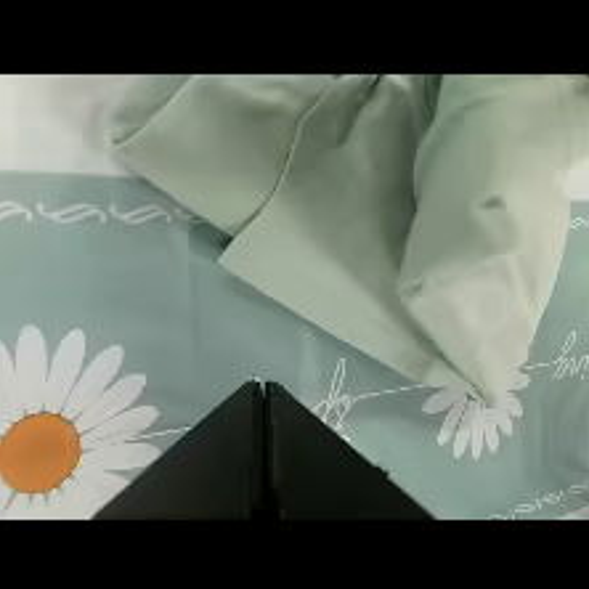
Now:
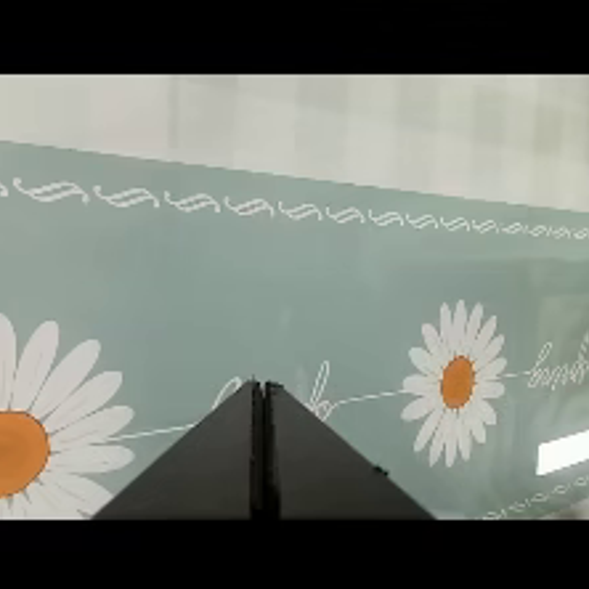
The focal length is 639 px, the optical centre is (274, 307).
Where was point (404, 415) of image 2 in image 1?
[426, 407]
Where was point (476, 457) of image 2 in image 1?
[504, 449]
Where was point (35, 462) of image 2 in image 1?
[69, 460]
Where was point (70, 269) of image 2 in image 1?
[92, 282]
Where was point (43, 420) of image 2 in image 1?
[74, 421]
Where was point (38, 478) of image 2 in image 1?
[72, 475]
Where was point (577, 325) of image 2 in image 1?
out of view
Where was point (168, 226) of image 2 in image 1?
[181, 238]
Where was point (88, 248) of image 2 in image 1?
[108, 262]
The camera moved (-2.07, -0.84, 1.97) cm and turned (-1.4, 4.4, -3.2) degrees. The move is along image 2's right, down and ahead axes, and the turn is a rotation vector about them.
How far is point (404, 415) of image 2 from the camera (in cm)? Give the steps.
In image 1: (426, 407)
Lens distortion: small
With the camera's turn undone = (426, 407) rotated by (1.4, -4.4, 3.2) degrees = (369, 397)
Shift in x = 369 − 404 = -35 px
Pixels from centre = 369 − 274 = 95 px
Depth = (focal length × move right − pixels from centre × move ahead) / shift = (639 × (-2.07) − 95 × 1.97) / (-35) = (-1322.73 − 187.15) / (-35) = -1509.88 / (-35) = 43.1 cm
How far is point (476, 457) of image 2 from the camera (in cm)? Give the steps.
In image 1: (504, 449)
Lens distortion: small
With the camera's turn undone = (504, 449) rotated by (1.4, -4.4, 3.2) degrees = (441, 440)
Shift in x = 441 − 476 = -35 px
Pixels from centre = 441 − 274 = 167 px
Depth = (focal length × move right − pixels from centre × move ahead) / shift = (639 × (-2.07) − 167 × 1.97) / (-35) = (-1322.73 − 328.99) / (-35) = -1651.72 / (-35) = 47.2 cm
